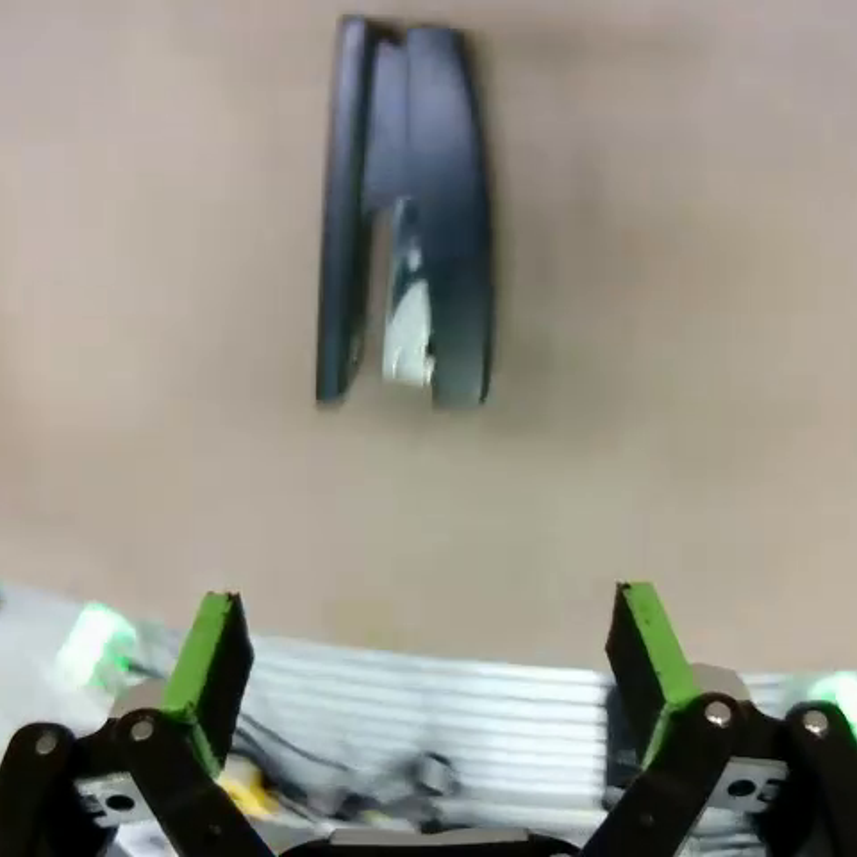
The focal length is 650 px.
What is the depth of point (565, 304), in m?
0.208
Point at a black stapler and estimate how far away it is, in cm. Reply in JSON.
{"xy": [406, 141], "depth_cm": 16.5}
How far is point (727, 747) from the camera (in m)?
0.086
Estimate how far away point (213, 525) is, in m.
0.305
